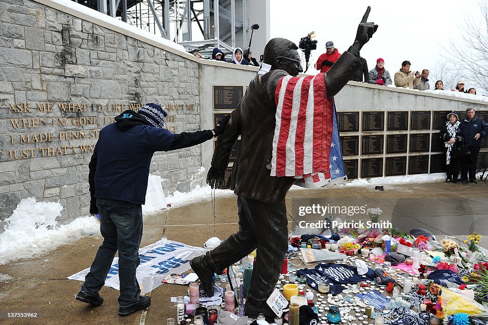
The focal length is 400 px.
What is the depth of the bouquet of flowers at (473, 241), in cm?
468.8
